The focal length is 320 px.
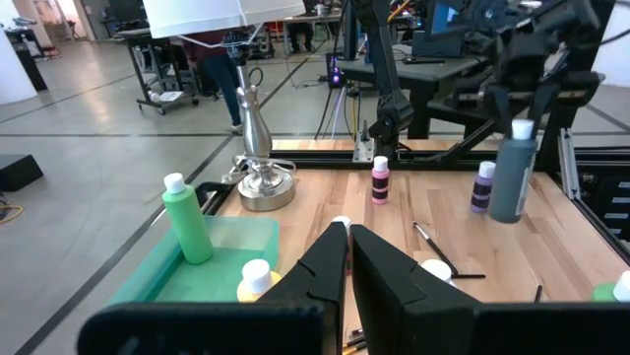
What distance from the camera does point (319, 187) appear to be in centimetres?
60.4

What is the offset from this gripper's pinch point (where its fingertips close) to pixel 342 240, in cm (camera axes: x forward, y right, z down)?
(-1.9, -0.3, -0.2)

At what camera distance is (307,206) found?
1.858 ft

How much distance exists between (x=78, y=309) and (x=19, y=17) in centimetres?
490.9

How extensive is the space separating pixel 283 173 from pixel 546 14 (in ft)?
1.515

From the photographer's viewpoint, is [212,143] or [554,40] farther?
[212,143]

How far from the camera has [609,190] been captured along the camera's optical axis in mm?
676

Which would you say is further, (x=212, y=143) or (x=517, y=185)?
(x=212, y=143)

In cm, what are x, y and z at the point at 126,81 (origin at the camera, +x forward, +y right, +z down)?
(421.4, -255.2, -132.2)

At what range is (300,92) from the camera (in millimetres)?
3332

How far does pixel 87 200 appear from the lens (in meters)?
2.141

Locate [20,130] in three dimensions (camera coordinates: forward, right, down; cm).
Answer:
(322.7, -304.5, -51.0)

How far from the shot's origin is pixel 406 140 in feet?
2.325

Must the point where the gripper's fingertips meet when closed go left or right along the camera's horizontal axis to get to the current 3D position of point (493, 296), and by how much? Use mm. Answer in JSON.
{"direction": "right", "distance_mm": 210}

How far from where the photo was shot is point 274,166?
0.636 m

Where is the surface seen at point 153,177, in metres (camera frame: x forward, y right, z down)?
(2.283, -1.186, -0.019)

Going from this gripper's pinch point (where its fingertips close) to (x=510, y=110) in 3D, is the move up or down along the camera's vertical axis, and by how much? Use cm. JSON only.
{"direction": "up", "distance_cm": 11.2}

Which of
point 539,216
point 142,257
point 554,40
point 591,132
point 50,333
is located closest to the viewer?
point 554,40

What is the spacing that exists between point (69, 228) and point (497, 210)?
231.0 cm

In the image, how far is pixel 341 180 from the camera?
2.016 ft

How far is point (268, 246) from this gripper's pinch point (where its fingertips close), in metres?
0.374

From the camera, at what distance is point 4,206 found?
218.4cm

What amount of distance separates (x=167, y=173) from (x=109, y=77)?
9.498 feet

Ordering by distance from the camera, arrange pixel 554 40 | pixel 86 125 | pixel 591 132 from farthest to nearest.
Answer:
pixel 86 125 > pixel 591 132 > pixel 554 40

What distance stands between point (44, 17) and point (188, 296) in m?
6.263

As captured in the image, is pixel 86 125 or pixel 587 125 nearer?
pixel 587 125

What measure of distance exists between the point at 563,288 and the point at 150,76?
4.529 meters
